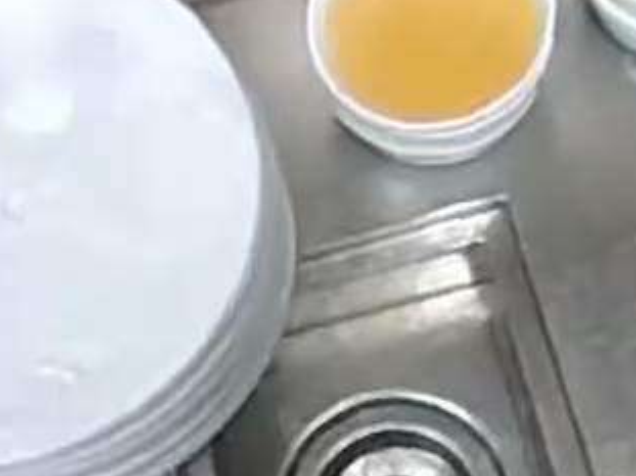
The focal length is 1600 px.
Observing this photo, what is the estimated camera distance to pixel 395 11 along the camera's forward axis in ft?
2.330

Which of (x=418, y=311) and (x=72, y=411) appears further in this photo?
(x=418, y=311)

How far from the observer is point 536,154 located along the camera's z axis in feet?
2.620

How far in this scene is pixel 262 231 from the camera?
67.7 centimetres

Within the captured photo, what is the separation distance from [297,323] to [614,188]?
18.5 cm

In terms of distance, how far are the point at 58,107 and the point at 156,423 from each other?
141mm

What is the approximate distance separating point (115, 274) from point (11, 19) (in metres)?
0.122

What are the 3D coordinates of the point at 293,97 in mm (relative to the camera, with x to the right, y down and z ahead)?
(-12, -71, 815)

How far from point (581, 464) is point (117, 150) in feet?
0.851

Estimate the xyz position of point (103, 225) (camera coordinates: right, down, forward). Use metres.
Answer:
(-0.089, -0.005, 0.682)

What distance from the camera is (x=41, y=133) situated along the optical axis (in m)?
0.693

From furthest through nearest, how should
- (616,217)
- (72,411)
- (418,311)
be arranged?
(418,311) > (616,217) > (72,411)

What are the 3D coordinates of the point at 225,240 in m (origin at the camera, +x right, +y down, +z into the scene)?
(-0.038, 0.001, 0.674)

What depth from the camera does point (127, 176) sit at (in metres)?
0.686

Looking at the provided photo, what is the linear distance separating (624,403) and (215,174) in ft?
0.739

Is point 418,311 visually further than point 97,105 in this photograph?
Yes

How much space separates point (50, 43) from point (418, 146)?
0.168m

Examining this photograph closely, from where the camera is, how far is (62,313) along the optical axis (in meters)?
0.672

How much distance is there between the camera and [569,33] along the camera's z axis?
82.3 cm

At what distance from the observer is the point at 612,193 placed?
2.564 ft

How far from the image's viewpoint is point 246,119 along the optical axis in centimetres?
68.6

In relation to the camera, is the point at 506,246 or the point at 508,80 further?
the point at 506,246

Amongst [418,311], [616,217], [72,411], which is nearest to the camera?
[72,411]
